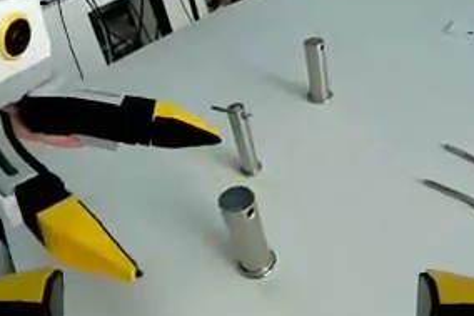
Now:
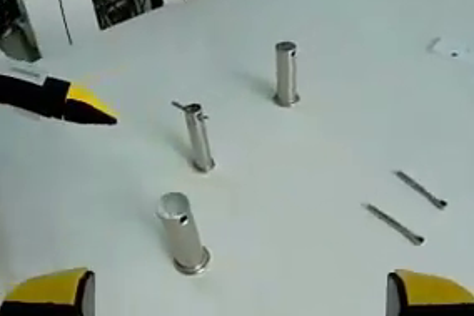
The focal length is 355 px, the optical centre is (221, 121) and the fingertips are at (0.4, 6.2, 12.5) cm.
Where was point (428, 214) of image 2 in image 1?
out of view
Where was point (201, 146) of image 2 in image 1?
[246, 148]
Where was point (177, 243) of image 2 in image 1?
[242, 242]
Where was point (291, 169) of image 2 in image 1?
[339, 159]
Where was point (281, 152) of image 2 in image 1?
[326, 145]
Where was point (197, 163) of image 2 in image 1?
[244, 167]
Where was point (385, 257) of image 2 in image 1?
[451, 226]
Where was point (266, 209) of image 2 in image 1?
[323, 201]
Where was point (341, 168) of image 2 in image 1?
[388, 150]
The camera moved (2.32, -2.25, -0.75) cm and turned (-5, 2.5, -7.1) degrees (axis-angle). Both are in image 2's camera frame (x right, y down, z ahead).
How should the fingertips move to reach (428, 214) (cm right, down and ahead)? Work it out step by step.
Same point in image 1: out of view, so can't triangulate
Depth by eye ≈ 23.1 cm
Right of the camera ≈ 15.7 cm
Down from the camera ≈ 7.1 cm
From the fingertips = (right, down, depth) − fingertips = (15.7, 7.1, 23.1) − (0.4, 6.2, 12.5) = (15.3, 0.9, 10.6) cm
Between the fingers? no
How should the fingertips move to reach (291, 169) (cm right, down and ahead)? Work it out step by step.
Same point in image 1: (339, 159)
Lens distortion: too large to triangulate
Depth by eye ≈ 29.0 cm
Right of the camera = (x − centre x) × depth ÷ focal length = (291 − 221) × 29.0 ÷ 355 = 5.7 cm
Down from the camera = (y − centre y) × depth ÷ focal length = (169 − 121) × 29.0 ÷ 355 = 3.9 cm
From the fingertips = (right, down, depth) − fingertips = (5.7, 3.9, 29.0) − (0.4, 6.2, 12.5) = (5.3, -2.3, 16.5) cm
Between the fingers? no
